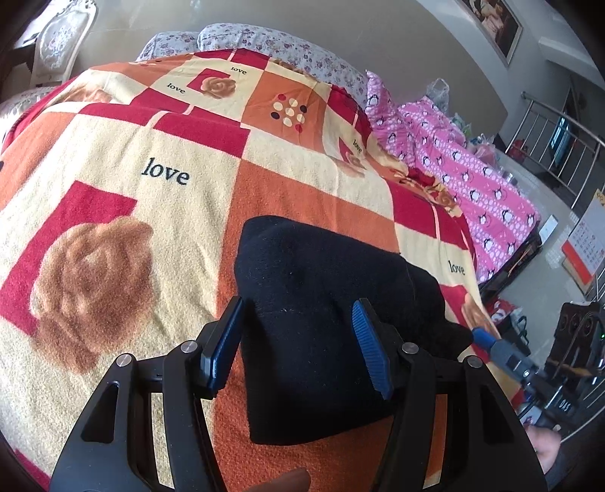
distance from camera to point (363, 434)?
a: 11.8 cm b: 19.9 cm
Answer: a
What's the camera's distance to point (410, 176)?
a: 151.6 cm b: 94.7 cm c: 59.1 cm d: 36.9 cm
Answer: b
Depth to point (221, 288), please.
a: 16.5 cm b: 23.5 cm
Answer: a
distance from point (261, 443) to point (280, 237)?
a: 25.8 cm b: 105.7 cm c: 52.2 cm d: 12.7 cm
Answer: d
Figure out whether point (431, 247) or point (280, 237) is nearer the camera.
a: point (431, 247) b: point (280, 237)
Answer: b
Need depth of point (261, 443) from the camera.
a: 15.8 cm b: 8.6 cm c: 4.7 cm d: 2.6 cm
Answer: b
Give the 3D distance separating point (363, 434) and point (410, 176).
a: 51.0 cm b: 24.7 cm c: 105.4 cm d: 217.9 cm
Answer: c
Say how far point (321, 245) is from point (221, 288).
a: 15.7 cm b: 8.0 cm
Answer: b
